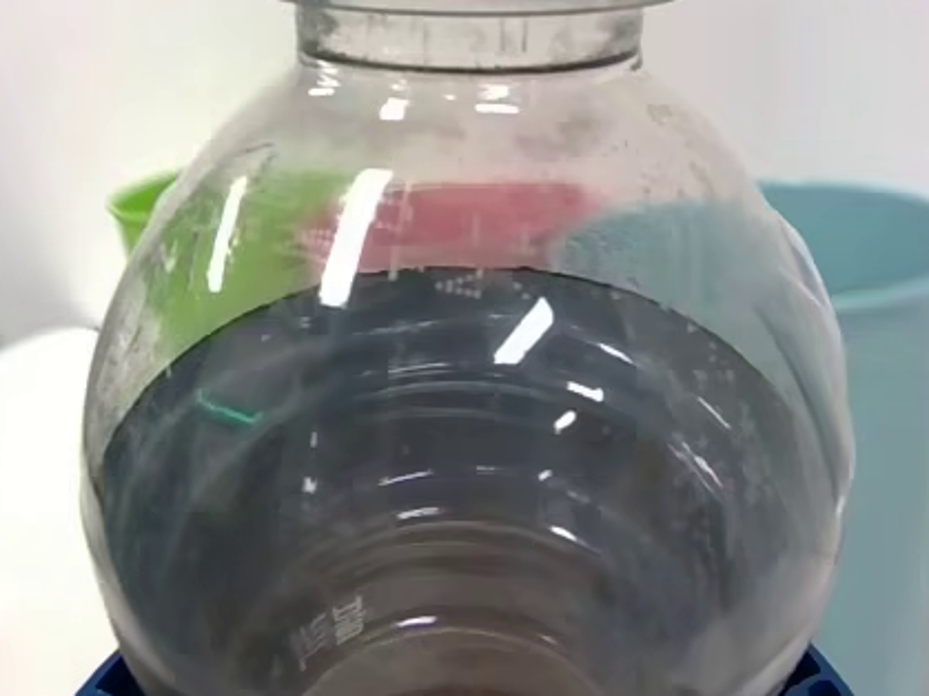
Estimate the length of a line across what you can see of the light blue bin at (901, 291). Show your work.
Real size ≈ 20.6 cm
Opposite edges: (869, 189), (926, 675)
Apparent size = √((926 − 869)² + (675 − 189)²) = 489 px
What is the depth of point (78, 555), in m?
0.589
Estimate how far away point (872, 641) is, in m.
0.328
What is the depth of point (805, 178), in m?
0.417
